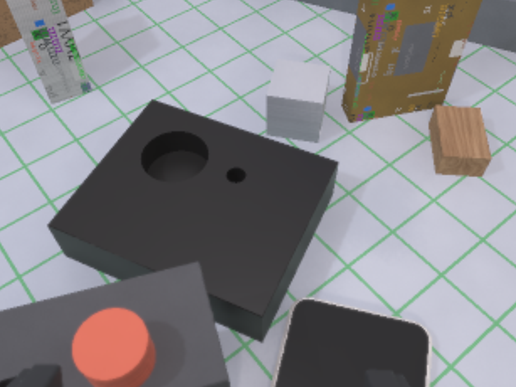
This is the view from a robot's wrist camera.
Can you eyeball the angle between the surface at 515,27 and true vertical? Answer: 0°.
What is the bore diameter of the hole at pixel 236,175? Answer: 11 millimeters.
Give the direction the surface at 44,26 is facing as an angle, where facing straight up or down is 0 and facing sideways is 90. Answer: 90°.
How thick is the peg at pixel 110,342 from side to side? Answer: 24 millimeters.
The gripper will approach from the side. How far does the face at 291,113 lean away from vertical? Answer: 0°.
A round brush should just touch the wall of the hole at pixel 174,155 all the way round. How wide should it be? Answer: 37 millimeters.
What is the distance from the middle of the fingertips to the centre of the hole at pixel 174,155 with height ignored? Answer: 155 millimeters.
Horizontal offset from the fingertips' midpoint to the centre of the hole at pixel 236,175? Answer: 137 millimeters.
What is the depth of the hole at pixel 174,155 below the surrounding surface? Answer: 17 millimeters.
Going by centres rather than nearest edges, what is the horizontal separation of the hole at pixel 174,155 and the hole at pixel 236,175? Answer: 36 millimeters.
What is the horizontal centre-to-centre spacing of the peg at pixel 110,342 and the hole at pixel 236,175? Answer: 119 millimeters.
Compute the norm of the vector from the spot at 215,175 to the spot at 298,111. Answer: 71 millimeters.
